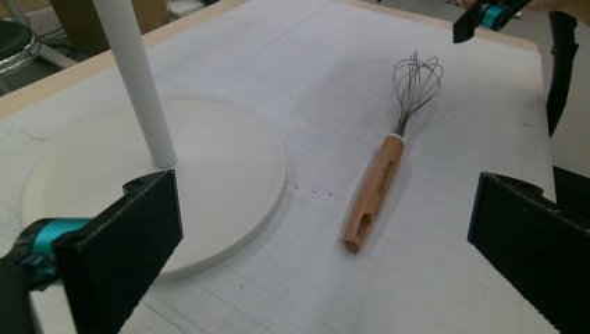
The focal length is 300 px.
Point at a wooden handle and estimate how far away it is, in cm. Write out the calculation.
Location: (384, 167)
Edge pixels: (362, 188), (385, 197)
Span in pixels = √((385 - 362)² + (197 - 188)²) = 25 px
Real span ≈ 2.0 cm
Distance from the camera = focal length × real span / span in pixels = 300 × 2.0 / 25 = 24.0 cm
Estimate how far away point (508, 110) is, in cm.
37.6
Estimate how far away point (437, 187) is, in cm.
27.8
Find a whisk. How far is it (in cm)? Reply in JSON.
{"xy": [416, 73], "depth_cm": 42.6}
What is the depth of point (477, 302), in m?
0.205
